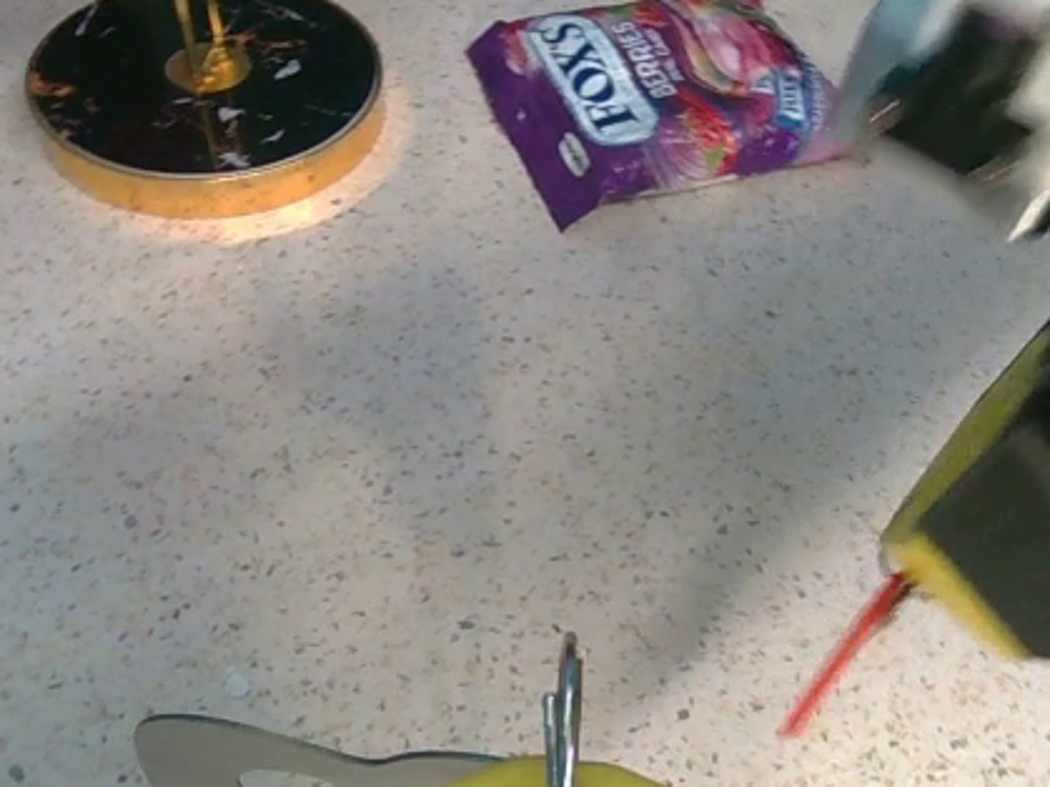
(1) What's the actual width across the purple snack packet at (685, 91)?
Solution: 0.147 m
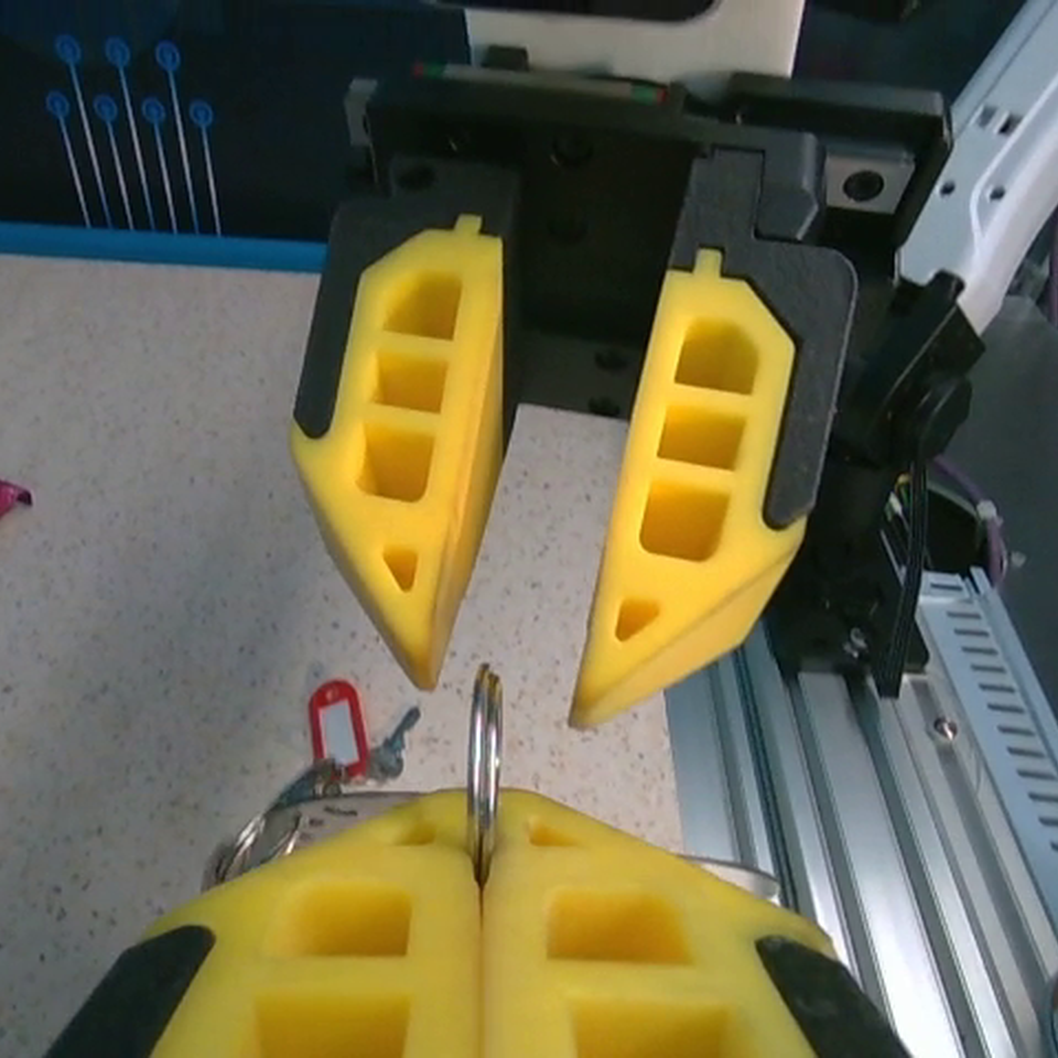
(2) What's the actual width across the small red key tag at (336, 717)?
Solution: 0.022 m
